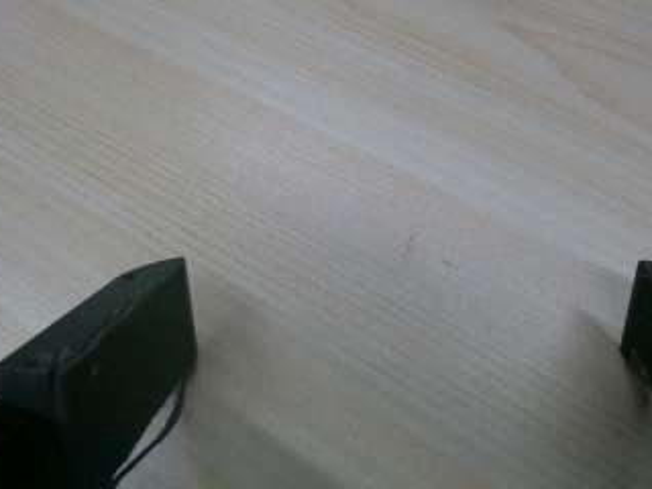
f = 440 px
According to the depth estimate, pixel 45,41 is 15.0 centimetres from the camera.
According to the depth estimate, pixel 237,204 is 11.7 centimetres from the camera.
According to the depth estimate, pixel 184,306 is 8.1 centimetres from the camera.
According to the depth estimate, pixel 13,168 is 12.8 centimetres from the camera.
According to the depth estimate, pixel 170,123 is 13.1 centimetres from the camera.
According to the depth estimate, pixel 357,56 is 13.8 centimetres from the camera.
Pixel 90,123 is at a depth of 13.3 centimetres.
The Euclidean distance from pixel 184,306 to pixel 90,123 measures 8.2 centimetres.
